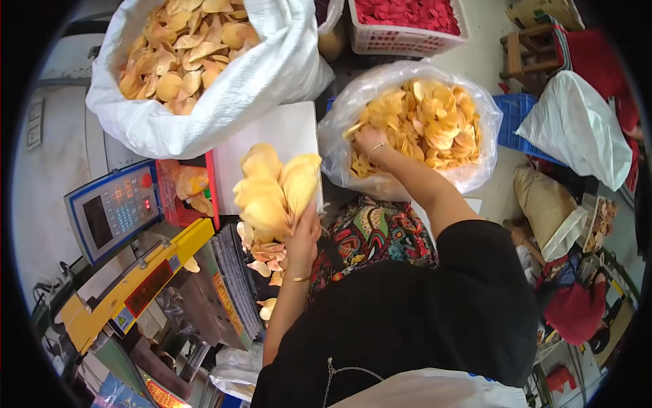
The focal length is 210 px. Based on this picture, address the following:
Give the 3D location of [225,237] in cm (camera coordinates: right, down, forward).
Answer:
(-29.2, 8.0, 52.0)

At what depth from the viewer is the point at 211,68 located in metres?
0.273

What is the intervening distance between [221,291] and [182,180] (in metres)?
0.340

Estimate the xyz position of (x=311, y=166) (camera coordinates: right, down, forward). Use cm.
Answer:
(-3.4, -7.0, 34.4)

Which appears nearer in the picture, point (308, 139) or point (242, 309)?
point (308, 139)

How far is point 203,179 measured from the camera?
0.483 metres

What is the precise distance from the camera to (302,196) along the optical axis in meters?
0.321

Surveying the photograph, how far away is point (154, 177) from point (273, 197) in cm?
47.8

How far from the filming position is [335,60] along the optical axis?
0.862 metres

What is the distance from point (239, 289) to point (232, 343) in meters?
0.270

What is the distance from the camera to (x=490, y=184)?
51.53 inches

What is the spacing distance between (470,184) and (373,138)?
306 millimetres

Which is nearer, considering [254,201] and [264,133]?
[254,201]

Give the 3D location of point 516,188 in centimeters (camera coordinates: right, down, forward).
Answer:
(137.8, -14.5, 110.5)

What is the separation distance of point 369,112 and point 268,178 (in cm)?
36.6

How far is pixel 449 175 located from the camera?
53.5cm

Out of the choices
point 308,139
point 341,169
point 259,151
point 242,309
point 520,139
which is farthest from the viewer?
point 520,139

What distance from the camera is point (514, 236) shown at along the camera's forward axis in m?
1.056

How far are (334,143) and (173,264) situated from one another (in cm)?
45.4

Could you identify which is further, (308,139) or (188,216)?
(188,216)

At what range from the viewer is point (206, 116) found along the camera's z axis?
16.1 centimetres

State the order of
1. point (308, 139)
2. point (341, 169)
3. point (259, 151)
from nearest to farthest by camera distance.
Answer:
1. point (259, 151)
2. point (308, 139)
3. point (341, 169)

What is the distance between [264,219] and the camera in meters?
0.293
